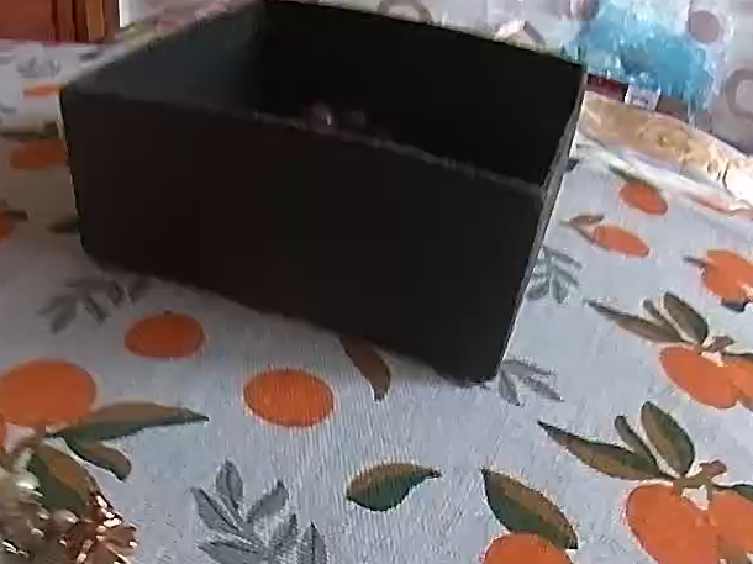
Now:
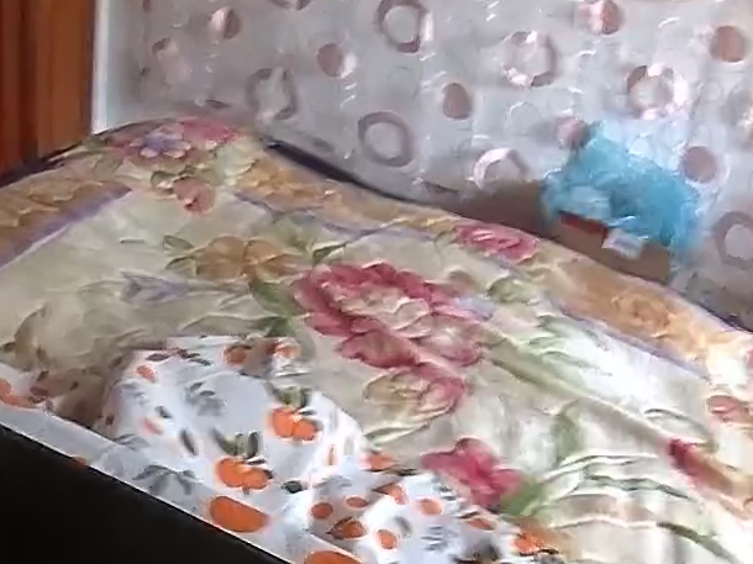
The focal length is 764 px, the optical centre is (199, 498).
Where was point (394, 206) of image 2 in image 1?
hidden
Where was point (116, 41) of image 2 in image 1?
out of view
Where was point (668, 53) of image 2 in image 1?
out of view
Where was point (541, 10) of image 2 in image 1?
out of view
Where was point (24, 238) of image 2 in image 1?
hidden
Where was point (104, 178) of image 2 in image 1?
hidden
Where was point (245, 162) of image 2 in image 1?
hidden
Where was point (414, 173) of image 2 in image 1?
hidden
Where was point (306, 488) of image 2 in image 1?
hidden
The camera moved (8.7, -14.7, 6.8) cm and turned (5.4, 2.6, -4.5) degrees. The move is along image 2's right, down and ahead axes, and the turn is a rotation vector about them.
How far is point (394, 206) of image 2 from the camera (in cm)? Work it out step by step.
Same point in image 1: hidden, so can't triangulate
Estimated depth ≈ 117.3 cm
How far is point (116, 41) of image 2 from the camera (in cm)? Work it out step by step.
Same point in image 1: out of view, so can't triangulate
Estimated depth ≈ 192.4 cm
